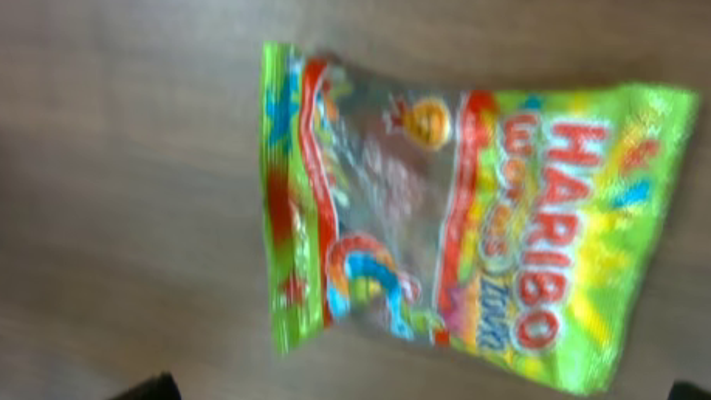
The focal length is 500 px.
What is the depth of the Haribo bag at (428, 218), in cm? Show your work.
Physical span ~ 18.8 cm
Opposite edges: (266, 200), (652, 243)
Apparent span = sqrt((652 - 266)**2 + (243 - 200)**2) = 388 px
Depth = focal length * physical span / apparent span = 500 * 18.8 / 388 = 24.2 cm
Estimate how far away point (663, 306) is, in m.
0.243
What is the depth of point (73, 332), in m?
0.338
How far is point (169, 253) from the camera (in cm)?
30.1
